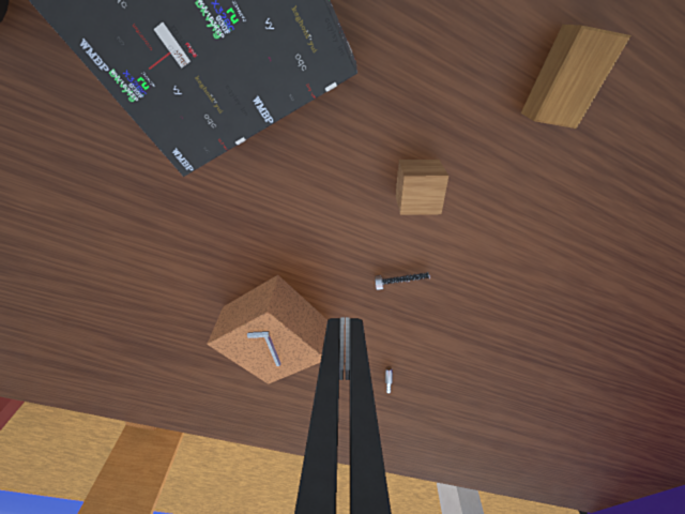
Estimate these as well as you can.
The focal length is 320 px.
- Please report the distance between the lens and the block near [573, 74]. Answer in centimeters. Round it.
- 20 cm.
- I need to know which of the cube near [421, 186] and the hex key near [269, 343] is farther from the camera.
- The hex key.
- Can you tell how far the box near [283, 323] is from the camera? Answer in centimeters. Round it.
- 31 cm.
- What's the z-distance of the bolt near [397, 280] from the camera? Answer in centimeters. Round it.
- 33 cm.
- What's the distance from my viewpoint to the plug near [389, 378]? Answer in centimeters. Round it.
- 44 cm.
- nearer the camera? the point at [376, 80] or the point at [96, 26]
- The point at [96, 26].
